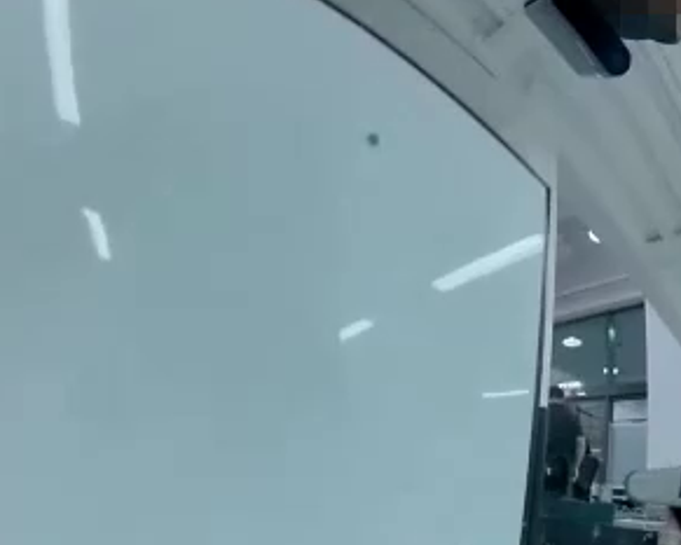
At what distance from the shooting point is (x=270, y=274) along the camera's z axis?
17.08 inches

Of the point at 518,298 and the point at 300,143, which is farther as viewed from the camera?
the point at 518,298

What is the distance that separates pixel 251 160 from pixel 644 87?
198.9 centimetres

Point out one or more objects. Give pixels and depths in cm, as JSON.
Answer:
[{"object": "large white board", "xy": [193, 253], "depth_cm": 40.6}]

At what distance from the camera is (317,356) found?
421 millimetres

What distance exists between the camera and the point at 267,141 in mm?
493

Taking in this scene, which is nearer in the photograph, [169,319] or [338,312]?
[169,319]

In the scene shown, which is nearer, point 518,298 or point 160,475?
point 160,475

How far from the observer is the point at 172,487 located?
31.2 centimetres

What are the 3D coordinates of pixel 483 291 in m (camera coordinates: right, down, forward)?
(0.239, 0.024, 0.578)

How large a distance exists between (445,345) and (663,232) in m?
2.678

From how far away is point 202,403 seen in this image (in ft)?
1.165

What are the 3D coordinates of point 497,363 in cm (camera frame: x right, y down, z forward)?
(25.8, 14.6, 53.8)

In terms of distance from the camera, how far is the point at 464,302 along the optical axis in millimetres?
549

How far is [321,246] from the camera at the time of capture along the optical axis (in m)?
0.475

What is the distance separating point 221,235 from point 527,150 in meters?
1.419

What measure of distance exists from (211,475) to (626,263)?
2.819 metres

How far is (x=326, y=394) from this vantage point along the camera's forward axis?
0.408 metres
